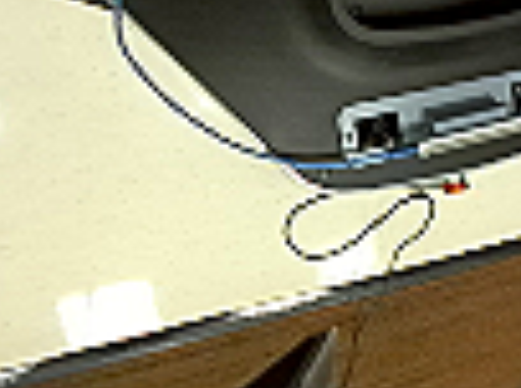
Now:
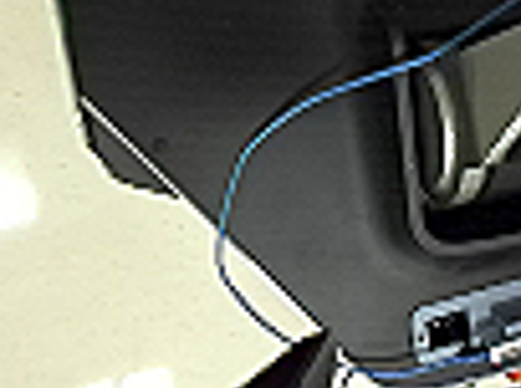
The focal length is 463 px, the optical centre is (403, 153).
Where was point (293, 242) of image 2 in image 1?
[200, 21]
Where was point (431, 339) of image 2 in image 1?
[360, 140]
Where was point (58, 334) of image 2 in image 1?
out of view
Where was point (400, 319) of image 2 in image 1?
[328, 116]
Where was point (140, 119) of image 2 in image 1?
out of view
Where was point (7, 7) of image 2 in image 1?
out of view
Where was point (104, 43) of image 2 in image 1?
out of view
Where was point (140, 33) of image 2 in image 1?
out of view
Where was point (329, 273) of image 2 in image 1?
[244, 59]
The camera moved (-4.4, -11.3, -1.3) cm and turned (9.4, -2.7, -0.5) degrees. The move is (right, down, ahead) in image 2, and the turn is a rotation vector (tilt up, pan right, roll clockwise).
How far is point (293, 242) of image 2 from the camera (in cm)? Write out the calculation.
In image 1: (200, 21)
Lens distortion: small
Without the rotation = (200, 21) rotated by (-9.4, 2.7, 0.5) degrees = (232, 100)
Shift in y = 100 − 242 = -142 px
Pixels from centre = 100 − 153 = -53 px
Depth = (focal length × move down − pixels from centre × move ahead) / shift = (463 × (-11.3) − (-53) × (-1.3)) / (-142) = (-5231.9 − 68.9) / (-142) = -5300.8 / (-142) = 37.3 cm
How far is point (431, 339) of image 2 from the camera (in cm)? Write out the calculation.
In image 1: (360, 140)
Lens distortion: small
Without the rotation = (360, 140) rotated by (-9.4, 2.7, 0.5) degrees = (381, 216)
Shift in y = 216 − 339 = -123 px
Pixels from centre = 216 − 153 = 63 px
Depth = (focal length × move down − pixels from centre × move ahead) / shift = (463 × (-11.3) − 63 × (-1.3)) / (-123) = (-5231.9 − (-81.9)) / (-123) = -5150 / (-123) = 41.9 cm
